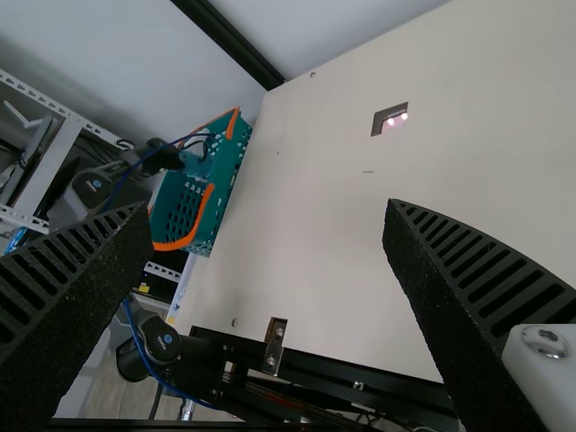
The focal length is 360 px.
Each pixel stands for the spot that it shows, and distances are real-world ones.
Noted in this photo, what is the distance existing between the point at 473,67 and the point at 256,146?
1.588ft

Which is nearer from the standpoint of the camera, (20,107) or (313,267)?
(313,267)

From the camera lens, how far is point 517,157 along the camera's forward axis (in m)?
0.407

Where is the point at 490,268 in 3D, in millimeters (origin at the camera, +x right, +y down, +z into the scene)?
(46, 12, 80)

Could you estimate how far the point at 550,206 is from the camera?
0.363 metres

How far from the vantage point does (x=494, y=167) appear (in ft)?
1.383

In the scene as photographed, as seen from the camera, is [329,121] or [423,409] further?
[329,121]

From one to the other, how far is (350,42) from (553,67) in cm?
43.9

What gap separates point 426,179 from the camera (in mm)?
481

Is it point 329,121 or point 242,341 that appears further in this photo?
point 329,121

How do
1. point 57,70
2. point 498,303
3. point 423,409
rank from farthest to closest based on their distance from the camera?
point 57,70 > point 423,409 > point 498,303

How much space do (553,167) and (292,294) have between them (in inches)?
14.92

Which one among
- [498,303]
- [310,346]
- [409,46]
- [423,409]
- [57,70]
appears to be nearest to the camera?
[498,303]

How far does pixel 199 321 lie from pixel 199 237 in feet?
0.606

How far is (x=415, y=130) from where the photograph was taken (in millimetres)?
532

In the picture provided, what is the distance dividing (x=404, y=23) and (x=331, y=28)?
5.91 inches

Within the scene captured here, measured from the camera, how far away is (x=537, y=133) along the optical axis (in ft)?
1.324

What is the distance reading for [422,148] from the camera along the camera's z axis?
1.668ft

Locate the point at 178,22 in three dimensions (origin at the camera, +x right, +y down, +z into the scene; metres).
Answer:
(-0.267, -0.468, 0.850)

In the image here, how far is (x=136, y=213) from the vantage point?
0.349ft

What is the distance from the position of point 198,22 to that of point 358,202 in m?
0.539

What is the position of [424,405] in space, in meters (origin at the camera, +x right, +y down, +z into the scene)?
(0.146, 0.204, 0.376)

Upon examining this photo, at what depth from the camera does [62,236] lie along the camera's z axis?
8.9 centimetres
